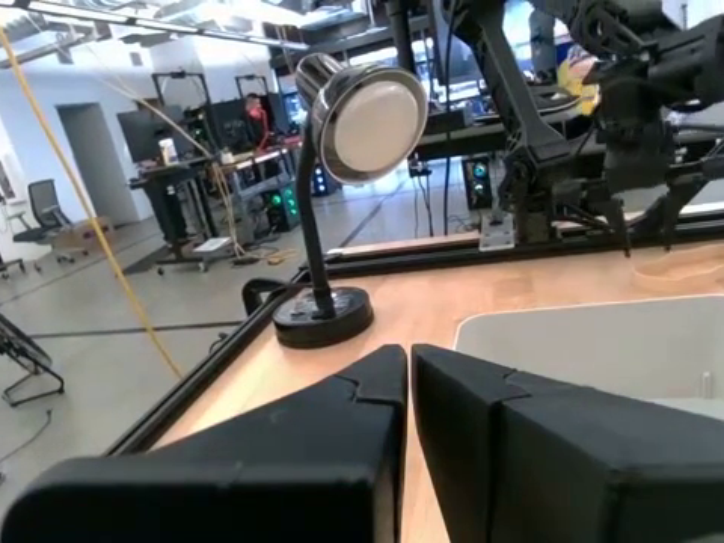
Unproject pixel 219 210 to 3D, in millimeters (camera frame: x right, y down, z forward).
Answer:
(-1330, -568, 4537)

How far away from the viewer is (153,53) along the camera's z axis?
4.835m

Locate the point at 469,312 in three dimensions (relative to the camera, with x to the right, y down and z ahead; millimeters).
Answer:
(127, 49, 578)

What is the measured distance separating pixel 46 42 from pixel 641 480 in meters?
6.149

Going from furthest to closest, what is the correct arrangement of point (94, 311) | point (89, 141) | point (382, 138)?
point (89, 141) > point (94, 311) > point (382, 138)

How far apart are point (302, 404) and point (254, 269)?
158.05 inches

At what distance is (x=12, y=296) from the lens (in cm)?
456.5

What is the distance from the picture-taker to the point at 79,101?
5031 millimetres

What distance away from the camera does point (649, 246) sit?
0.656 metres

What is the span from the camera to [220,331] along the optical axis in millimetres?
2920

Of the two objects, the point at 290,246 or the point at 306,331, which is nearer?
the point at 306,331

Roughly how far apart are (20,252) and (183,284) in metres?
2.434

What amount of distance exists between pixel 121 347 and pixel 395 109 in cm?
300.2

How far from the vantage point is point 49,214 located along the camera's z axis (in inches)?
202.66

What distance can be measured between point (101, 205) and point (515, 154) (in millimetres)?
5625

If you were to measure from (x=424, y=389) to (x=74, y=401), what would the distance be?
2.816 metres

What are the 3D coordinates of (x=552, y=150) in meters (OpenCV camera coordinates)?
(0.251, -0.160, 0.645)

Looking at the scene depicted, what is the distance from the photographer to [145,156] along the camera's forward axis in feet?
13.533

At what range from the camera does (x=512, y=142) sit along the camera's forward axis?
68.3cm

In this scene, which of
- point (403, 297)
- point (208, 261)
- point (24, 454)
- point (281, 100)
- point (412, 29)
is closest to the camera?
point (403, 297)

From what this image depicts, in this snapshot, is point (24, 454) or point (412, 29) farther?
point (24, 454)

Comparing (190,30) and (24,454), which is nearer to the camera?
(24,454)

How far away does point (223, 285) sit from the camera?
373.7 cm
